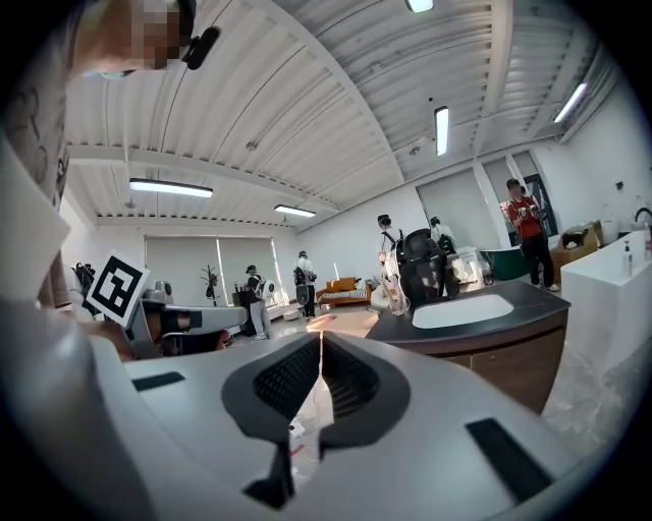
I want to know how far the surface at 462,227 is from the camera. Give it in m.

Around 2.86 m

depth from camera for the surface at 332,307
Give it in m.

Around 4.35 m

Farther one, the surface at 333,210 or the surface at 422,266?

The surface at 333,210

